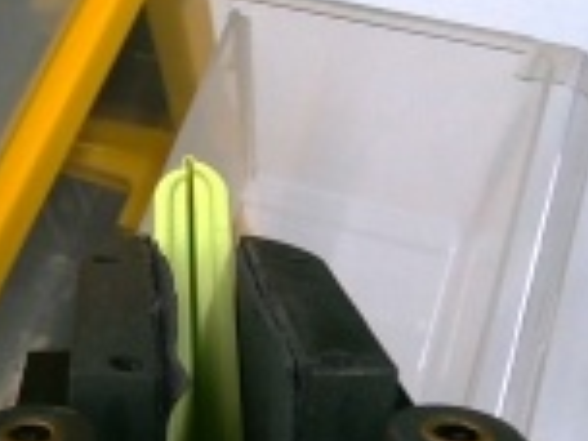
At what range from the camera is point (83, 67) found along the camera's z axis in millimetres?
184

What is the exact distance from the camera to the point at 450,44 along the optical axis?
0.692 ft

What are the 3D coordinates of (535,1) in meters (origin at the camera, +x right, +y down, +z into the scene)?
(0.114, -0.105, 0.452)

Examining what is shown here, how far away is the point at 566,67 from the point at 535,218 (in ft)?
0.12

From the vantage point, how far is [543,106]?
18.9 centimetres

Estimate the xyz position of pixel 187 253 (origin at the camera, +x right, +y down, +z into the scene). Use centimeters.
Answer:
(-1.5, 0.4, 11.5)

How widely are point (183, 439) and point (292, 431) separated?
0.075 ft

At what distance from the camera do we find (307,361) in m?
0.08

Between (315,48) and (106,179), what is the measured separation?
0.282 ft

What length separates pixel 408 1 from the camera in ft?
1.50

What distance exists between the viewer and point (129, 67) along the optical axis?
0.24m

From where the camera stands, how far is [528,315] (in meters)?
0.17

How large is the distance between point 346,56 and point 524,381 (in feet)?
0.34

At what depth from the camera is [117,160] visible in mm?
273

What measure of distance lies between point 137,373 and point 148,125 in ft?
0.62

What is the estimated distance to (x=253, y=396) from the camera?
0.314 feet

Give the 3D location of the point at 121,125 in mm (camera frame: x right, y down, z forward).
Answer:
(-55, -30, 265)
